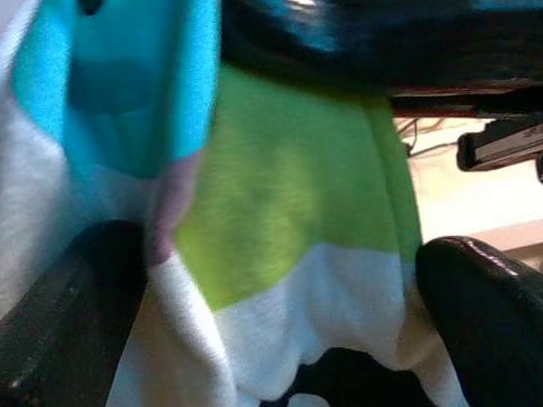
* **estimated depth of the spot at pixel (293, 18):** 3 inches
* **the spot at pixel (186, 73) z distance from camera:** 3 inches
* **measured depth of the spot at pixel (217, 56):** 3 inches
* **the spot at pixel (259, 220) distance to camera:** 3 inches
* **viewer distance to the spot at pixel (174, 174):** 3 inches
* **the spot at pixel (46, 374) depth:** 2 inches
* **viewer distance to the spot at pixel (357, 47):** 3 inches
